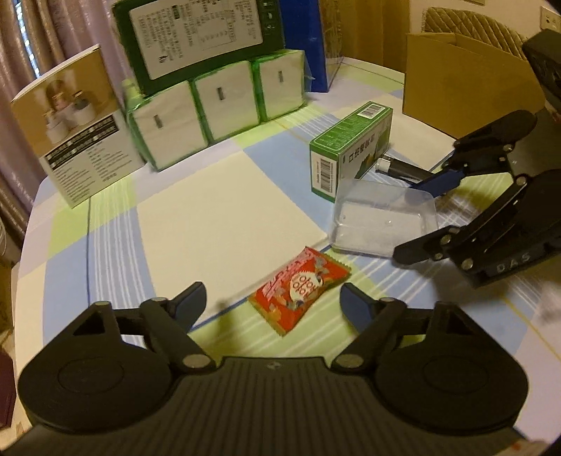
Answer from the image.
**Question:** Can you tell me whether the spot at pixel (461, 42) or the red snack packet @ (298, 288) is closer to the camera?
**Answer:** The red snack packet @ (298, 288).

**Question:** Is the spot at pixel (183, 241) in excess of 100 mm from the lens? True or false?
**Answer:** True.

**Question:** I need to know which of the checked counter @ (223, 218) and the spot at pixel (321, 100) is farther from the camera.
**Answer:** The spot at pixel (321, 100).

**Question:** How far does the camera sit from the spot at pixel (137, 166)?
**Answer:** 325 mm.

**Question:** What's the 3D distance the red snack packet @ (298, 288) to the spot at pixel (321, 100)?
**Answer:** 336 mm.

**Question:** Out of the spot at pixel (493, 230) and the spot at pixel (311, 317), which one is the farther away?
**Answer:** The spot at pixel (311, 317).

